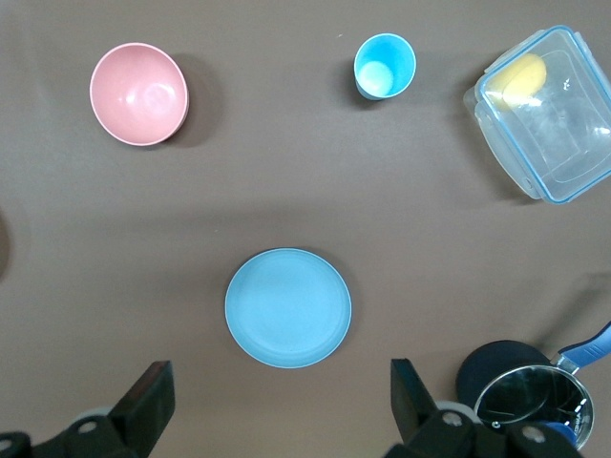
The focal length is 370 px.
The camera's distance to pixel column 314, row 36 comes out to 53.3 cm.
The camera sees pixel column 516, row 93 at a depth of 49.0 cm.
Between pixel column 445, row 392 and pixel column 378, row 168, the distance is 39.3 cm.
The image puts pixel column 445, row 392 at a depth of 61.9 cm.
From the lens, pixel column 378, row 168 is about 56.1 cm away.
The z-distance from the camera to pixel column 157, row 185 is 57.9 cm.
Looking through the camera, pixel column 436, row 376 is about 61.5 cm away.
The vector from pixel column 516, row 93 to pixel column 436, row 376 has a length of 45.1 cm.
